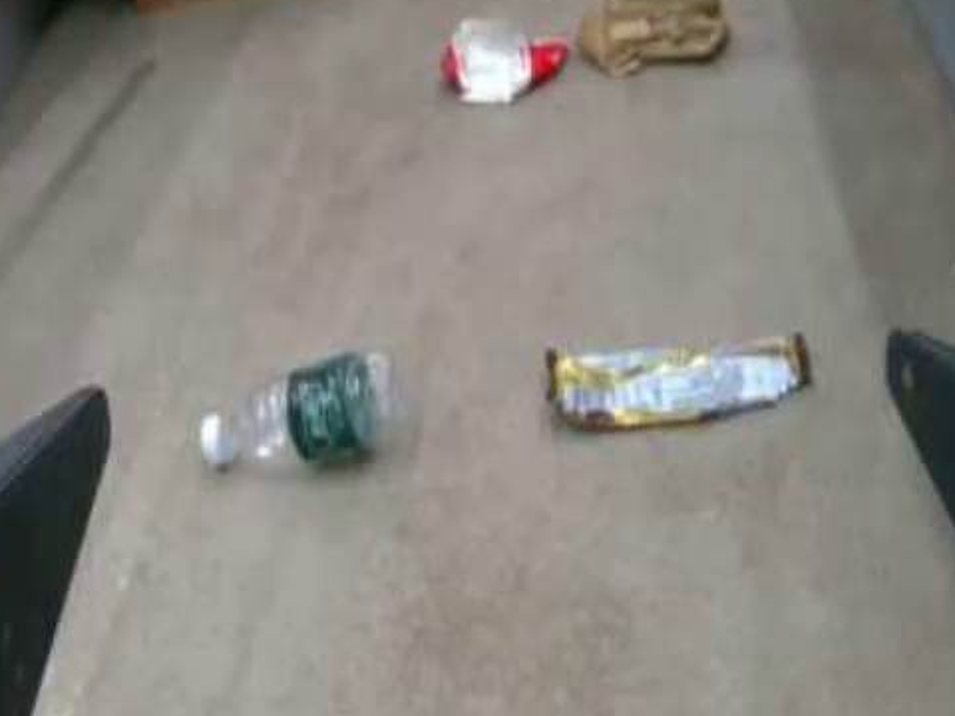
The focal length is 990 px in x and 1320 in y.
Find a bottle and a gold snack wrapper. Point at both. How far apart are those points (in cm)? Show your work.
Bottle: pixel (321, 414), depth ≈ 77.2 cm
Gold snack wrapper: pixel (653, 384), depth ≈ 77.8 cm
Gap across the image ≈ 26.2 cm
Depth gap = 77.8 - 77.2 = 0.6 cm
Total distance = √(gap across the image² + depth gap²) = √(26.2² + 0.6²) = 26.2 cm
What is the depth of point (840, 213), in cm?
89.5
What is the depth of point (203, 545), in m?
0.776
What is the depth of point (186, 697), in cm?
67.5
